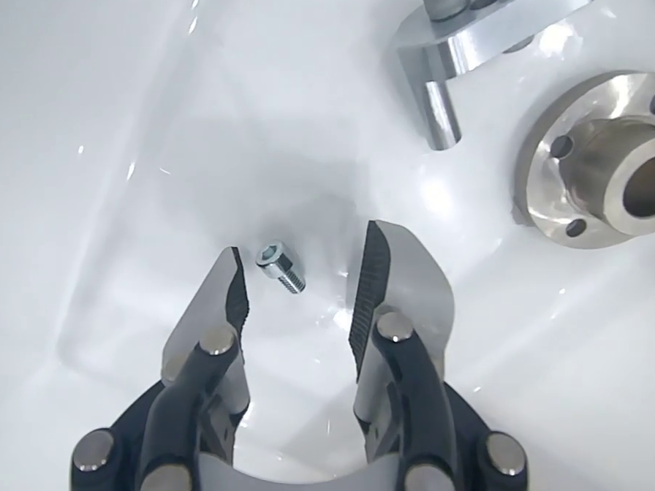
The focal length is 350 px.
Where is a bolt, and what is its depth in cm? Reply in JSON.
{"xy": [279, 264], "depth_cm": 12.6}
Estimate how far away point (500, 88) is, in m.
0.104
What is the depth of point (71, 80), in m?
0.104
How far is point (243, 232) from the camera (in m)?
0.129
